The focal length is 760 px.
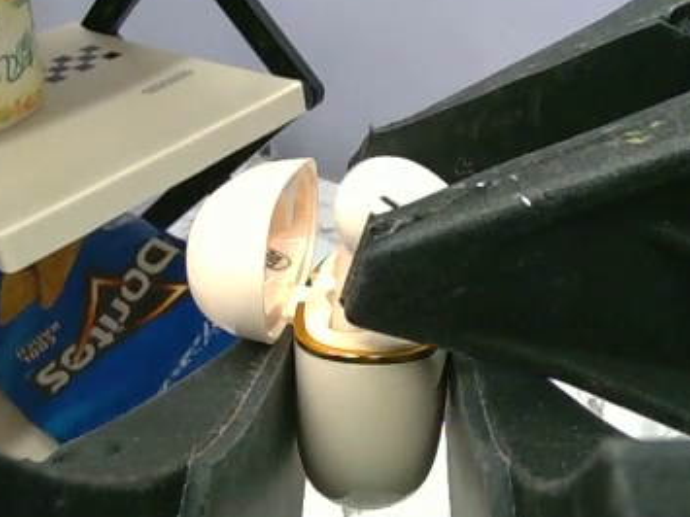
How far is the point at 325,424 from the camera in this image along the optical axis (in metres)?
0.107

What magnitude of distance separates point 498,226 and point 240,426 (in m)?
0.036

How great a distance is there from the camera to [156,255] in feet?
1.913

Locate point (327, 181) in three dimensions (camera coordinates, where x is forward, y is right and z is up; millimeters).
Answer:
(872, -19, 88)

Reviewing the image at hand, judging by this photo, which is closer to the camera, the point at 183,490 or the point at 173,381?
the point at 183,490

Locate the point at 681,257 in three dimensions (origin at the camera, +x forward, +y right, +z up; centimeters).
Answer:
(8.0, 3.7, 0.0)

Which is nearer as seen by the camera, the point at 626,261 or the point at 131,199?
the point at 626,261

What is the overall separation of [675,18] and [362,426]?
6.9 cm

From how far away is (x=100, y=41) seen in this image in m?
0.607

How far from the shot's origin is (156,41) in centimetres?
76.9

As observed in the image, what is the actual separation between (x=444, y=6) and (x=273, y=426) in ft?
2.277

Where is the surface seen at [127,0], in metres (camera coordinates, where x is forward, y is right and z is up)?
(0.586, -0.166, 0.197)

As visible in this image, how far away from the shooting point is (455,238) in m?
0.082

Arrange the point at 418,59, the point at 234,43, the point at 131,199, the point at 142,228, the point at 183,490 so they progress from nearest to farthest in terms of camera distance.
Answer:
the point at 183,490 < the point at 131,199 < the point at 142,228 < the point at 418,59 < the point at 234,43

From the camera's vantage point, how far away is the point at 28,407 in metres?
0.550

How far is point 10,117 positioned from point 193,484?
1.516ft

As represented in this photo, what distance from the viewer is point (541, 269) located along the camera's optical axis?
0.274 feet

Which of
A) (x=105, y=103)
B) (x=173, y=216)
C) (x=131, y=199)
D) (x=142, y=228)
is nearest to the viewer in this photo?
(x=131, y=199)

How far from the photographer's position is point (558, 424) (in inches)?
3.25

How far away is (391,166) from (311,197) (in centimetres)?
4.0

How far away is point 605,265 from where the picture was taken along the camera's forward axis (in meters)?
0.082

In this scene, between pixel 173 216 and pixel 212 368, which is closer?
pixel 212 368
